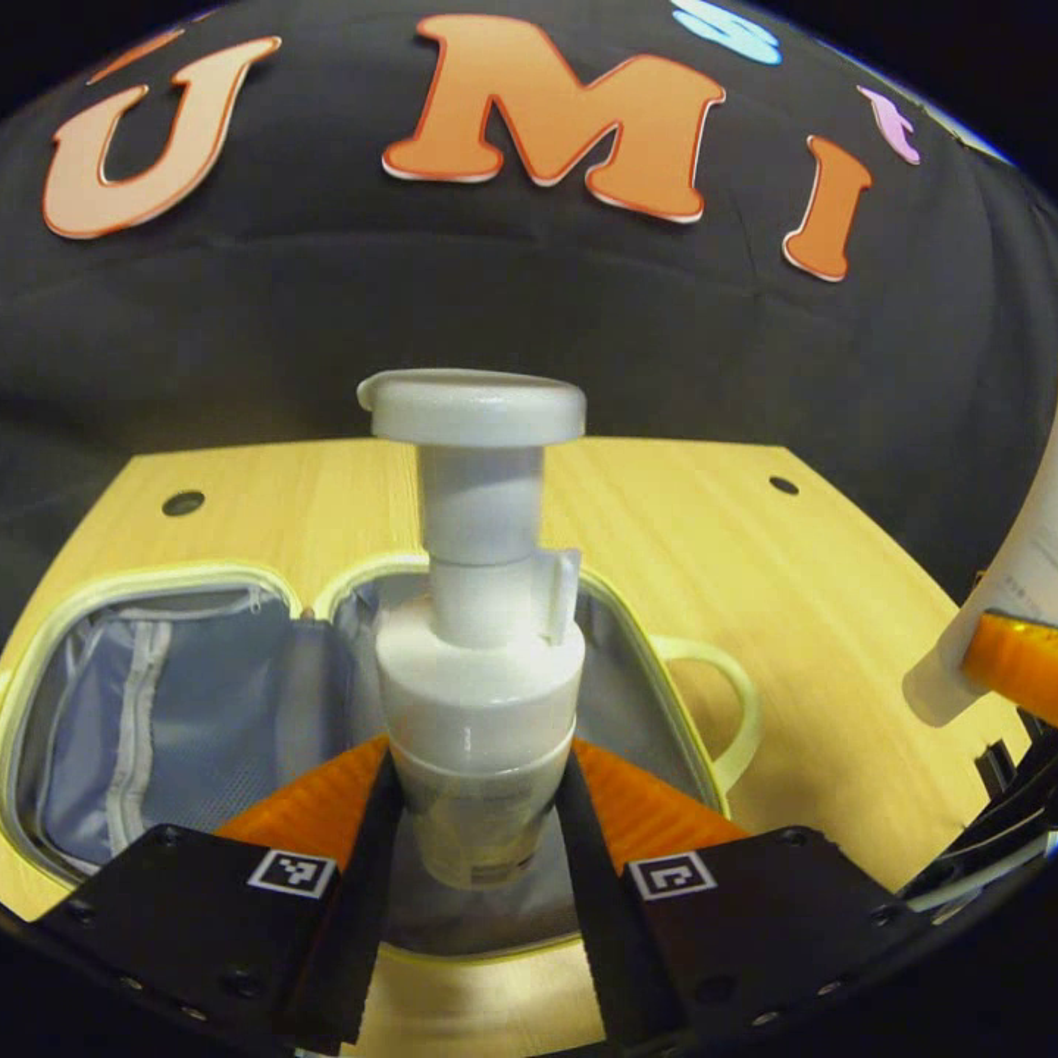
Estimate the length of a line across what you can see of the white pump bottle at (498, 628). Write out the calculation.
True size ≈ 4.4 cm
Opposite edges: (376, 628), (579, 628)
Size in pixels = 579 - 376 = 203 px
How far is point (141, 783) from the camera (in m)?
0.19
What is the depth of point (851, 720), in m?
0.28
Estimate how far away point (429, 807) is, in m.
0.11
